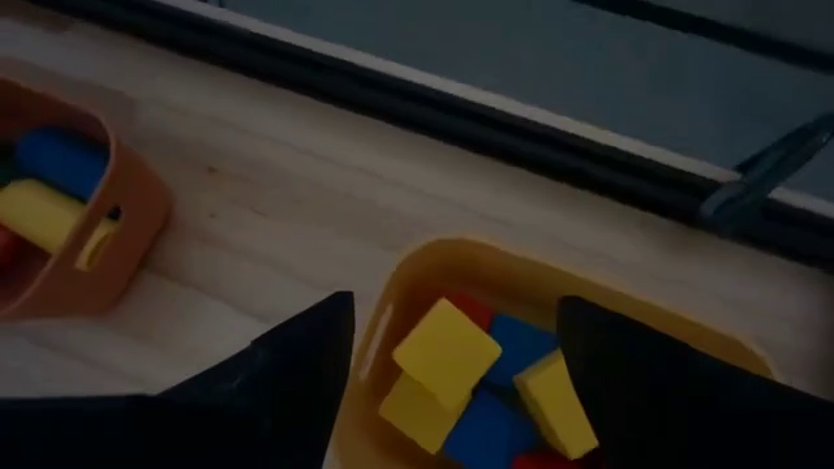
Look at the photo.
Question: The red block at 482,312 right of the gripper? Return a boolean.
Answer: true

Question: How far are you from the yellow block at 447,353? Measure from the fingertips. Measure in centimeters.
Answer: about 5.7 cm

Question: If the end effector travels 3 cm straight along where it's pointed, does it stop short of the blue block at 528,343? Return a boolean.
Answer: true

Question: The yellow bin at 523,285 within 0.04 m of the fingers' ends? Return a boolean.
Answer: false

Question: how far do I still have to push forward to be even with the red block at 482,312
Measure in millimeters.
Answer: about 71 mm

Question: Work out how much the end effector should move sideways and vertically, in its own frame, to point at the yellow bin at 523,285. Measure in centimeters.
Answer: right 3.4 cm, down 2.9 cm

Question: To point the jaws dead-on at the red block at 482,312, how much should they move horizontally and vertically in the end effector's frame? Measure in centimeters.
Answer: right 1.7 cm, down 4.3 cm

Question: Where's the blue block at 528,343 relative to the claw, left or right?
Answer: right

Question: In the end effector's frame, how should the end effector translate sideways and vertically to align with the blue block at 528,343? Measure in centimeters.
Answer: right 3.6 cm, down 5.3 cm

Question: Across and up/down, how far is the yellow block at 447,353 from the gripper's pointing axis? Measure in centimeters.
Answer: left 0.1 cm, down 4.2 cm

